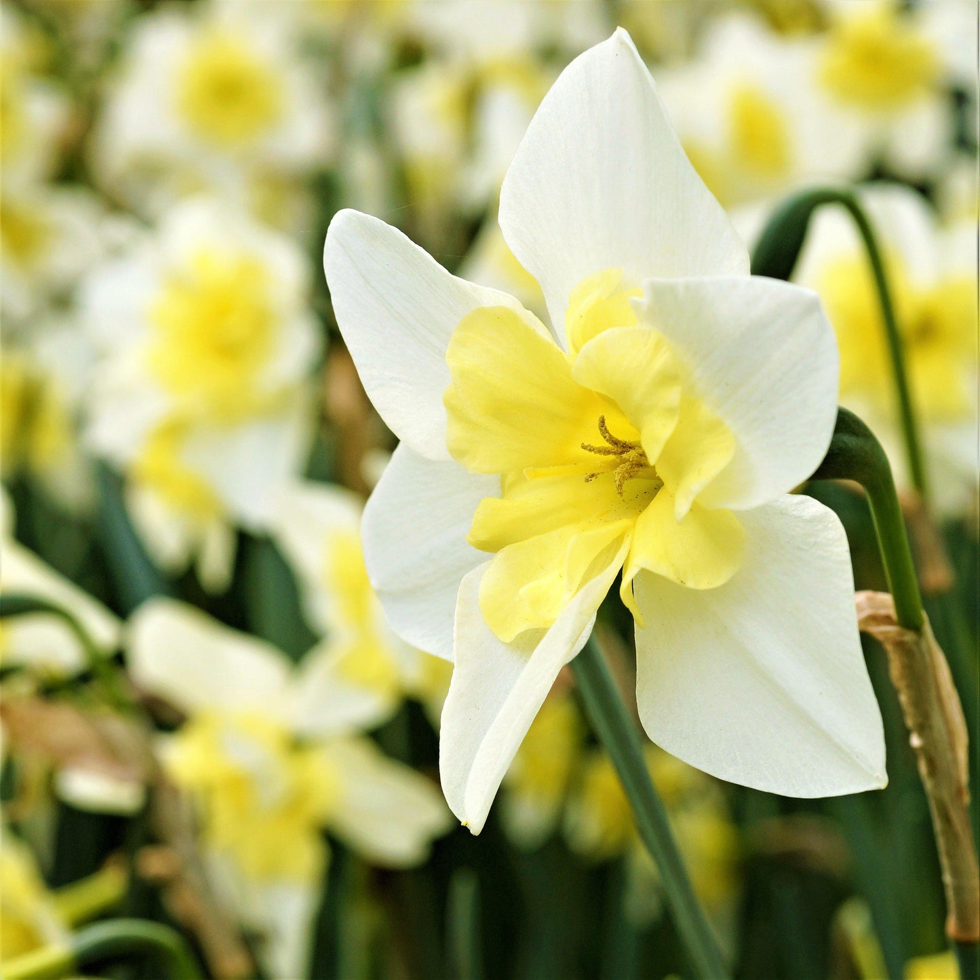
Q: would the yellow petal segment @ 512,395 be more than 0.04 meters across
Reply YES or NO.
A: NO
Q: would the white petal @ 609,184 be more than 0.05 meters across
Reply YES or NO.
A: NO
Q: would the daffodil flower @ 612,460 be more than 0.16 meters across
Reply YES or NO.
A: NO
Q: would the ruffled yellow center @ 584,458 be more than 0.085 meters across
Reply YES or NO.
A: NO
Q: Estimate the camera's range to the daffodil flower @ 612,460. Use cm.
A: 20.8
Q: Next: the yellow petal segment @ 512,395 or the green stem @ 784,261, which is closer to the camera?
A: yellow petal segment
